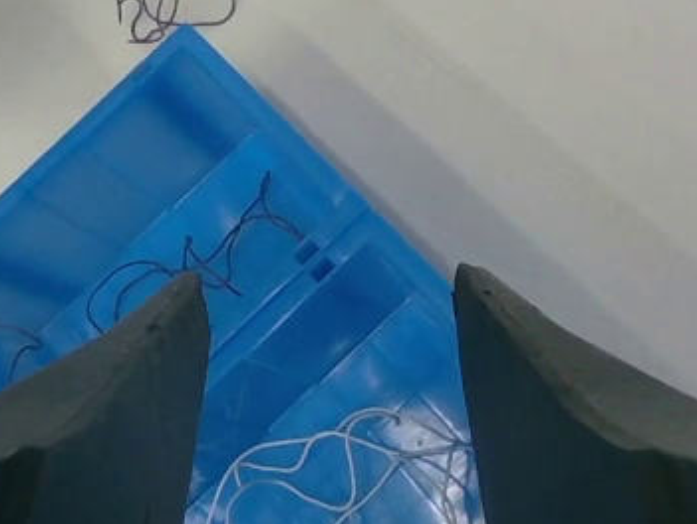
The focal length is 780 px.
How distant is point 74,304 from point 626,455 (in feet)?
1.570

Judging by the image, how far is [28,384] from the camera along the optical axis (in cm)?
9.4

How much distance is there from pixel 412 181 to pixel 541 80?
10.0 centimetres

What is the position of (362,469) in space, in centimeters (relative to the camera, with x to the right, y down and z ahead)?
(0.7, 11.1, 43.0)

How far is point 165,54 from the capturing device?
0.402 m

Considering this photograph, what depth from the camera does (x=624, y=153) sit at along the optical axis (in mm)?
444

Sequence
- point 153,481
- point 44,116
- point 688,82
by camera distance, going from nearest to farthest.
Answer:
point 153,481, point 688,82, point 44,116

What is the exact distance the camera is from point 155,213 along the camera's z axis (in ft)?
1.622

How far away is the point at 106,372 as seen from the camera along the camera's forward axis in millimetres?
96

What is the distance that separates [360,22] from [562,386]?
17.79 inches

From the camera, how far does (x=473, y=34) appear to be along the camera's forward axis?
19.08 inches

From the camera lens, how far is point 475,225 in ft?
1.490

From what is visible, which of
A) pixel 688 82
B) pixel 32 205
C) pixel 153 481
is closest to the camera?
pixel 153 481

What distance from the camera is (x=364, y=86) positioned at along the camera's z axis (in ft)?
1.622

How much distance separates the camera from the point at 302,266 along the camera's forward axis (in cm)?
35.4

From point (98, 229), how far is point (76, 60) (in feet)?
0.538

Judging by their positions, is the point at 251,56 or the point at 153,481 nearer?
the point at 153,481

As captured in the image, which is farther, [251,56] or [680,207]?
[251,56]

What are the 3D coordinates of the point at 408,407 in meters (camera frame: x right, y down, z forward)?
(0.032, 0.079, 0.433)

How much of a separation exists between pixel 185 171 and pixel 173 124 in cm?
4.7

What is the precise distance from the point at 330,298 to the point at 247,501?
0.143 meters

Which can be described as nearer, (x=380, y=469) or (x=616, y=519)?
(x=616, y=519)

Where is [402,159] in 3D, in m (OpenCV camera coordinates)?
(0.033, -0.063, 0.476)
